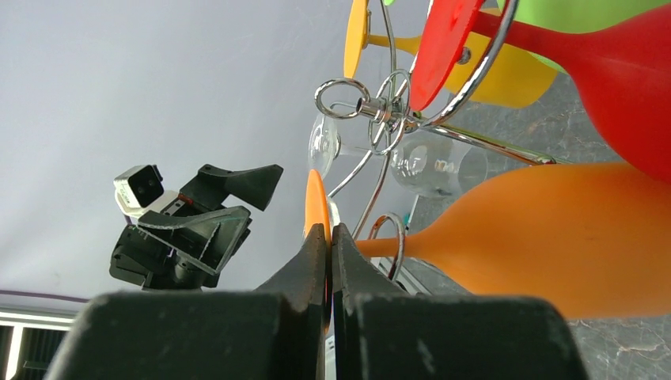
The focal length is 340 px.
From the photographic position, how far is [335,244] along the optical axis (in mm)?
117

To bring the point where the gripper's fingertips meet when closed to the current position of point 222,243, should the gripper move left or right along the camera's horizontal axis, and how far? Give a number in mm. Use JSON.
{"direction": "left", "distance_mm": 115}

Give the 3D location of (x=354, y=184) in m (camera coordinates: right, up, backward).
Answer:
(0.050, 0.018, -0.848)

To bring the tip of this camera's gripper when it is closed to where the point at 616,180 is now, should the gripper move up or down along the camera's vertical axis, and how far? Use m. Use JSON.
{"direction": "up", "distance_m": 0.021}

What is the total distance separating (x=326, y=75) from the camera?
0.774 metres

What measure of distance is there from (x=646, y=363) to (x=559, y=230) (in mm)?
309

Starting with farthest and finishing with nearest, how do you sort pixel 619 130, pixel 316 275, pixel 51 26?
pixel 51 26, pixel 619 130, pixel 316 275

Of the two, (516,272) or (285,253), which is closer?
(516,272)

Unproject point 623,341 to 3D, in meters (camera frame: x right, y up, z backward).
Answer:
(0.294, -0.152, -0.344)

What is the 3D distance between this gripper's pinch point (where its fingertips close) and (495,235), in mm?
72

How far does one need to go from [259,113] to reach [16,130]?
463 millimetres

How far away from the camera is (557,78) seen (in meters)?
0.493

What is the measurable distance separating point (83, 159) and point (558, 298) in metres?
0.825

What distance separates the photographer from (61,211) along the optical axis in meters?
0.704

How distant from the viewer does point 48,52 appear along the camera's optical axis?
63.8 cm

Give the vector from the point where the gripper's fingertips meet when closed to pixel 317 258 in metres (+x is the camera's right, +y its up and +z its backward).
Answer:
(-0.003, -0.003, 0.048)

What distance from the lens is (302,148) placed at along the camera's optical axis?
0.797 m

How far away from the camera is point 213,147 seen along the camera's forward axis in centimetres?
75.0

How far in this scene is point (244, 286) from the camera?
83.8 centimetres

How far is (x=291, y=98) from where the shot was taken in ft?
2.516

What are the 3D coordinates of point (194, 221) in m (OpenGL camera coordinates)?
(-0.142, -0.031, -0.348)

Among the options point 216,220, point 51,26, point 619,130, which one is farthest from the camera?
point 51,26

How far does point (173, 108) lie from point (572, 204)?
29.09 inches

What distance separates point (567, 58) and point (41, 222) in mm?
904

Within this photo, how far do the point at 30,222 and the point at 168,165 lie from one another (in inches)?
11.55

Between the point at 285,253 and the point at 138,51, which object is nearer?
the point at 138,51

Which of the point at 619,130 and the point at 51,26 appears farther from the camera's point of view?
the point at 51,26
